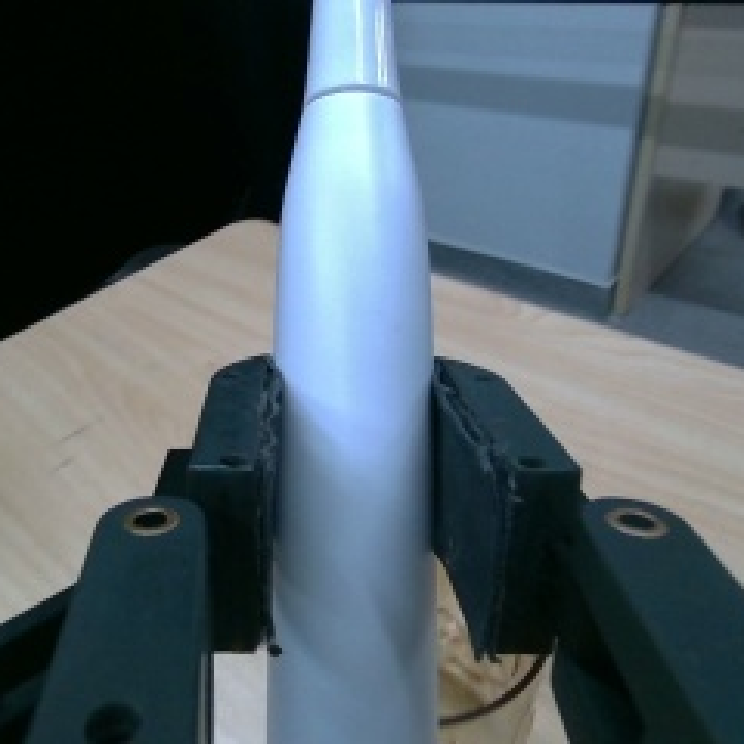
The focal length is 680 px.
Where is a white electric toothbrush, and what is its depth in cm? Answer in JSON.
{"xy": [351, 385], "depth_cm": 9.4}
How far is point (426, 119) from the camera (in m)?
1.470
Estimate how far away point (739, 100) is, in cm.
109.3
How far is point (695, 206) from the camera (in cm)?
154.9
